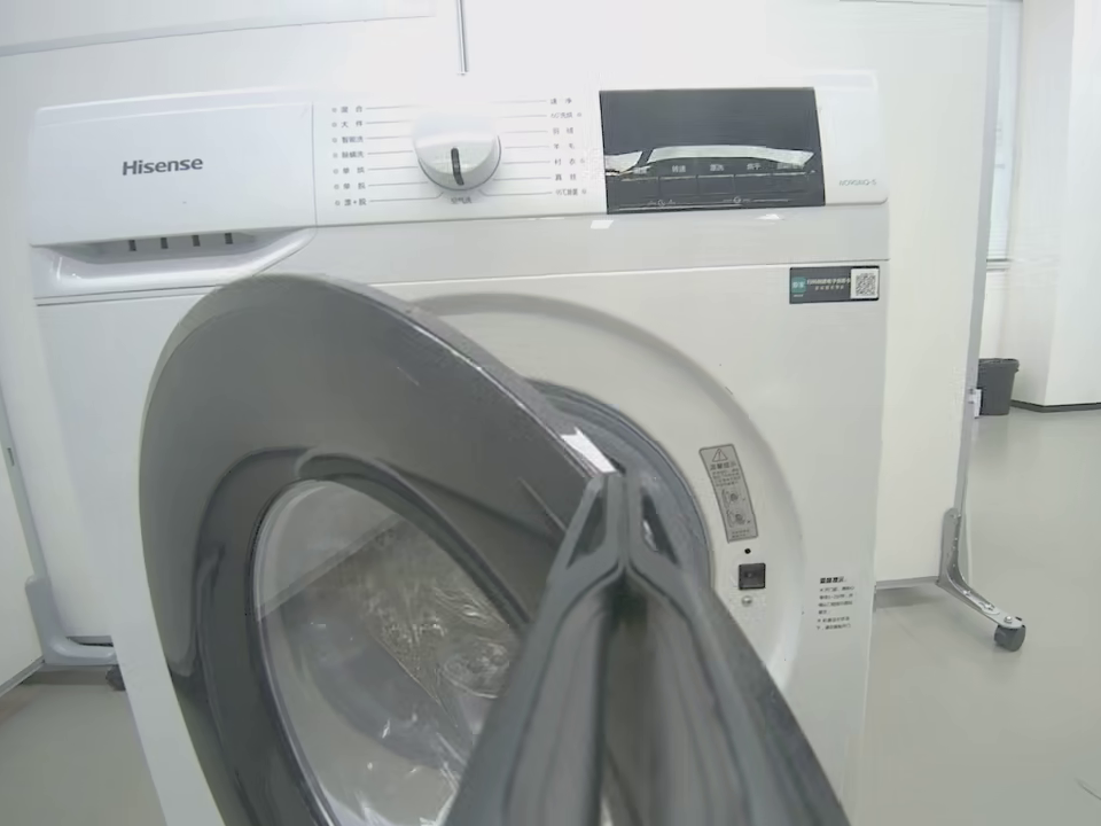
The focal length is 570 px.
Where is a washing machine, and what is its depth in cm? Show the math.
Pixel: (616, 236)
Endpoints: (68, 456), (878, 447)
Span in pixels = sqrt((878 - 68)^2 + (456 - 447)^2) = 810 px
Real span: about 55.1 cm
Distance = focal length * real span / span in pixels = 570 * 55.1 / 810 = 38.8 cm
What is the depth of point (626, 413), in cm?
40.5
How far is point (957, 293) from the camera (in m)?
1.084
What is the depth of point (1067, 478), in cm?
190.9
